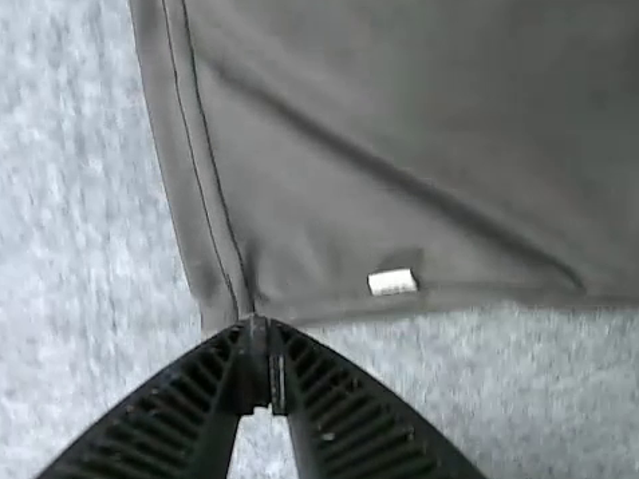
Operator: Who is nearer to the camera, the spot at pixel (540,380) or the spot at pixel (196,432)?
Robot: The spot at pixel (196,432) is closer.
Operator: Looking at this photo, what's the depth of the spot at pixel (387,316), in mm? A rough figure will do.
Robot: Roughly 228 mm.
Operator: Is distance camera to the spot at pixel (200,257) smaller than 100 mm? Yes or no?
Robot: no
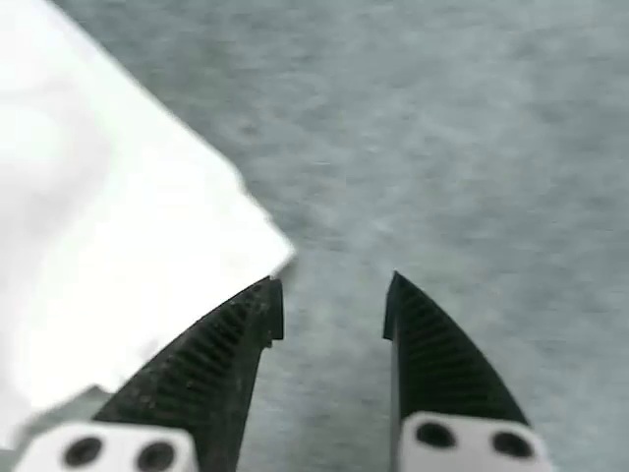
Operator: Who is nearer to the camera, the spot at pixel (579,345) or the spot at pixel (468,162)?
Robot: The spot at pixel (468,162) is closer.
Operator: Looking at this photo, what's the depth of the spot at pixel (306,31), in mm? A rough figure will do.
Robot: Roughly 191 mm.
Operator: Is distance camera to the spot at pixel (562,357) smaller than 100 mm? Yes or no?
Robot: no
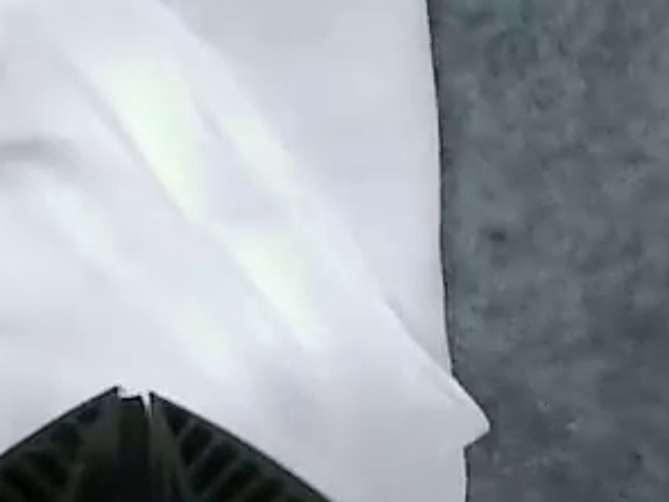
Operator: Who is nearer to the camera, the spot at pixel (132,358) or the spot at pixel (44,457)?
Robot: The spot at pixel (44,457) is closer.
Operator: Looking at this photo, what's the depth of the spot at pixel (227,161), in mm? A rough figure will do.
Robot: Roughly 168 mm.
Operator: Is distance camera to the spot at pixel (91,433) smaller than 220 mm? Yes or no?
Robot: yes
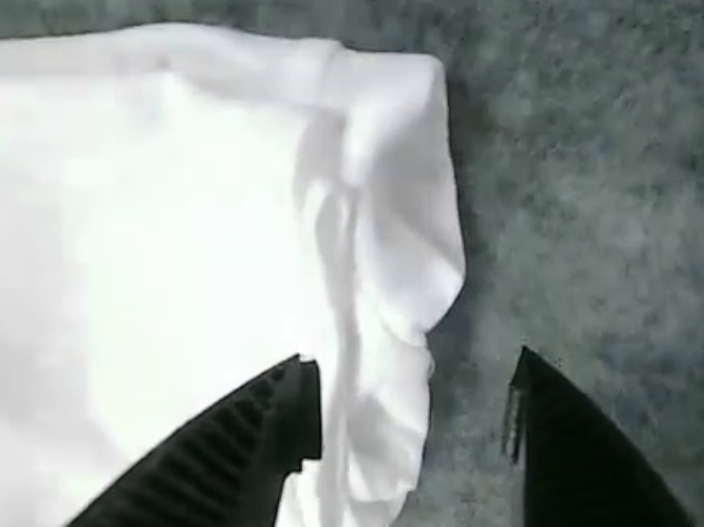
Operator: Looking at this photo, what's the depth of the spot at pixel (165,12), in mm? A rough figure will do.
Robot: Roughly 146 mm.
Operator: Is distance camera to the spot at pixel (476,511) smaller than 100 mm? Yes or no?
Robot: no
